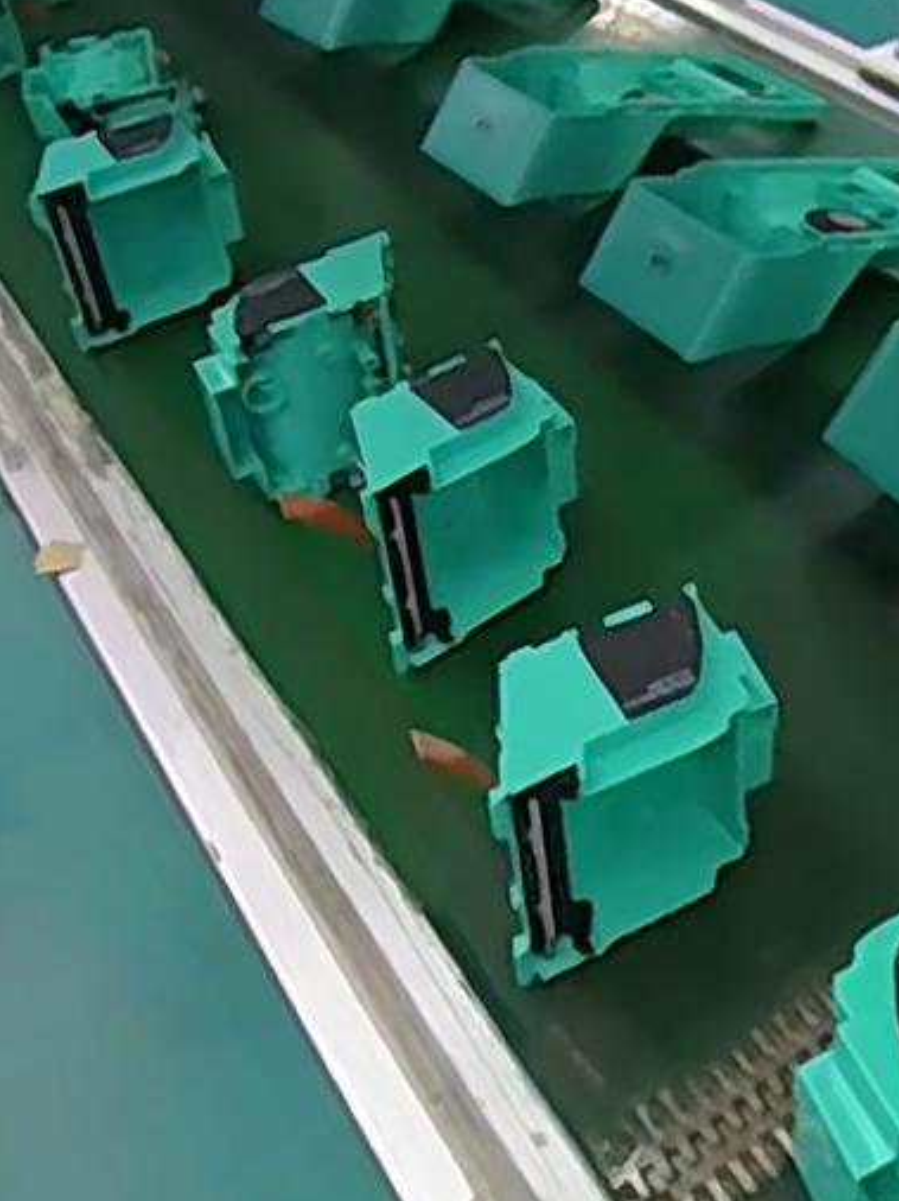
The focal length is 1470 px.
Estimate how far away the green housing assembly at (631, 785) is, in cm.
37.0
